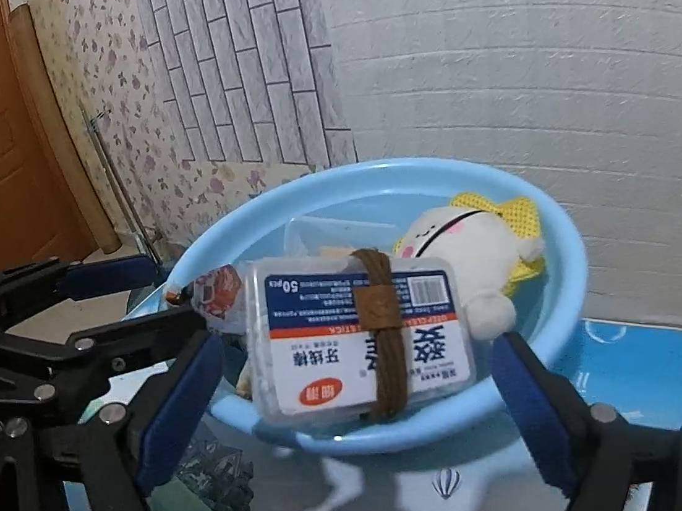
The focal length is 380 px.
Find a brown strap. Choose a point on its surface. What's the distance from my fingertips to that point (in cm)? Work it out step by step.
Where the fingertips would meet: pixel (360, 334), depth ≈ 12.9 cm
Brown strap: pixel (377, 304), depth ≈ 12.0 cm
Ahead = object depth - fingertip depth = 12.0 - 12.9 = -0.9 cm
Right of the fingertips ≈ 0.5 cm
Down from the fingertips ≈ -1.2 cm
Distance = √(ahead² + right² + down²) = √((-0.9)² + 0.5² + (-1.2)²) = 1.6 cm
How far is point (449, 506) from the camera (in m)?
0.159
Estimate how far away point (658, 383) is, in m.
0.180
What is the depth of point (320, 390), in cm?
10.5
